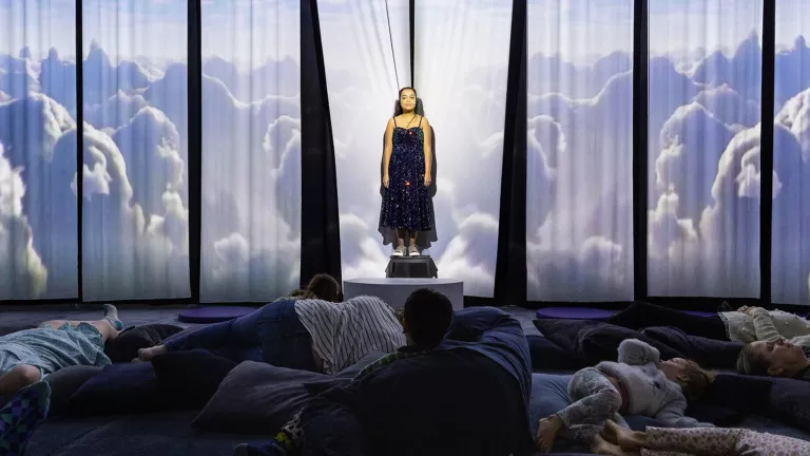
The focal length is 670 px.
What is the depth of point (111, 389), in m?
2.43
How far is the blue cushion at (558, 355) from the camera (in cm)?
319.5
